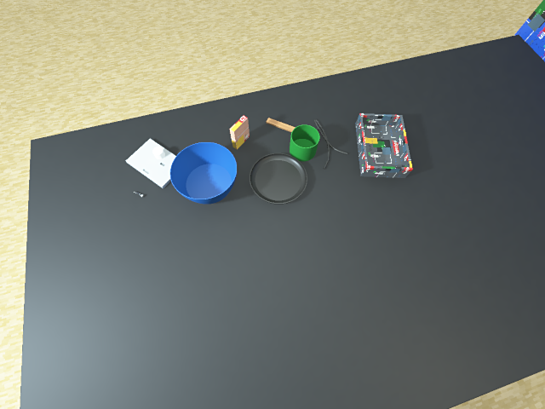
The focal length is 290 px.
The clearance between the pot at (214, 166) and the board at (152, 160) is 2.2 cm.
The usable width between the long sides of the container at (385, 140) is 10.4 cm.
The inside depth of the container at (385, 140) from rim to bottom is 3.8 cm.
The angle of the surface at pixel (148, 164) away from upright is 90°.
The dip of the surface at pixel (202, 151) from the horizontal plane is 75°.
